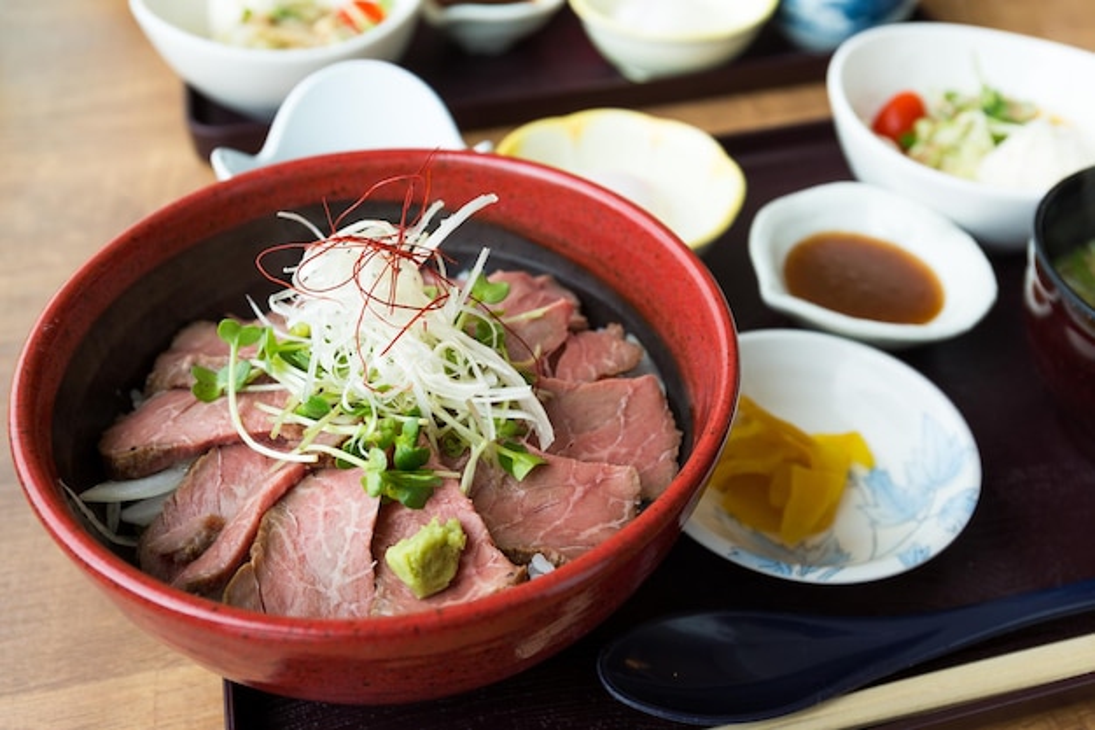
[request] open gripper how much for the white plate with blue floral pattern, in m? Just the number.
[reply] 0.093
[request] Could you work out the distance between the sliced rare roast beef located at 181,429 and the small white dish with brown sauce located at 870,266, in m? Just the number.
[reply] 0.261
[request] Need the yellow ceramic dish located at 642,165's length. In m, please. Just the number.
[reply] 0.086
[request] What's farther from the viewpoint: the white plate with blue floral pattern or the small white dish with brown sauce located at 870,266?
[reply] small white dish with brown sauce
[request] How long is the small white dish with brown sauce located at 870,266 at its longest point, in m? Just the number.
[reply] 0.090
